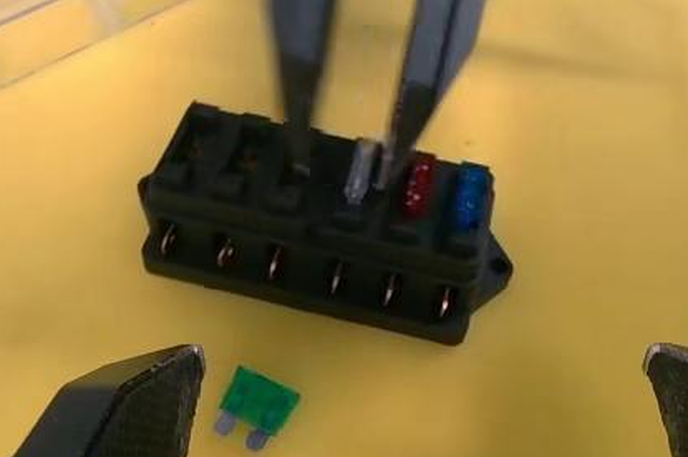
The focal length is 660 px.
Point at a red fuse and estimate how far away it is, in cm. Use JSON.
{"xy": [416, 186], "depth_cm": 16.8}
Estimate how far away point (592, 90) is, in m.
0.24
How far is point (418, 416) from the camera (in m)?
0.17
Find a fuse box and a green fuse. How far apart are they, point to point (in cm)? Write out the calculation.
Fuse box: at (325, 227), depth ≈ 16.5 cm
Green fuse: at (259, 403), depth ≈ 16.8 cm
Gap across the image ≈ 4.8 cm
Depth gap = 16.8 - 16.5 = 0.3 cm
Distance = √(gap across the image² + depth gap²) = √(4.8² + 0.3²) = 4.8 cm
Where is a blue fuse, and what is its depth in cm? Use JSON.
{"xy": [471, 197], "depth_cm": 16.7}
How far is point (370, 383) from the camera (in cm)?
17.7
